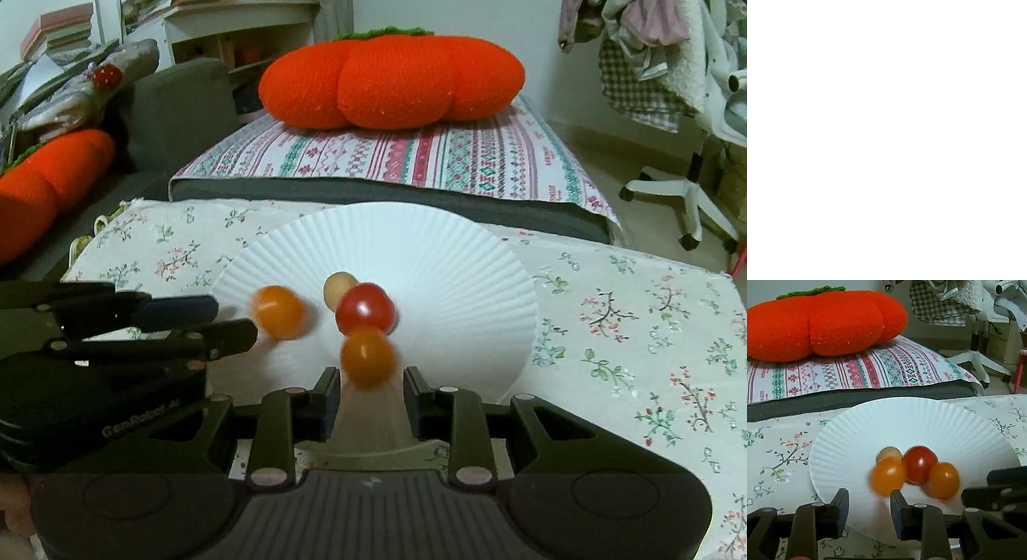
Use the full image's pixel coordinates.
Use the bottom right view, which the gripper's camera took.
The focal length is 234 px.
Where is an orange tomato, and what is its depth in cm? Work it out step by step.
Position in the image: (887, 476)
Edges: (870, 487), (905, 465)
Size in pixels = sqrt((905 - 870)**2 + (487 - 465)**2) = 41 px
True size ~ 3.9 cm
Distance from the camera = focal length * true size / size in pixels = 234 * 3.9 / 41 = 22.3 cm
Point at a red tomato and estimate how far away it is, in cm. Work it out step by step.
Position in the image: (919, 464)
Edges: (907, 481), (927, 447)
Size in pixels = sqrt((927 - 907)**2 + (481 - 447)**2) = 39 px
True size ~ 3.9 cm
Distance from the camera = focal length * true size / size in pixels = 234 * 3.9 / 39 = 23.4 cm
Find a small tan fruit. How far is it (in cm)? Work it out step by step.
Position in the image: (889, 452)
Edges: (877, 455), (900, 451)
Size in pixels = sqrt((900 - 877)**2 + (455 - 451)**2) = 23 px
True size ~ 2.5 cm
Distance from the camera = focal length * true size / size in pixels = 234 * 2.5 / 23 = 25.4 cm
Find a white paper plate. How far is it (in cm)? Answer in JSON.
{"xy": [954, 427], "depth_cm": 27.7}
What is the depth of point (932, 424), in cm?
28.7
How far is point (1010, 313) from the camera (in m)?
0.96
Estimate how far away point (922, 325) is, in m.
1.74
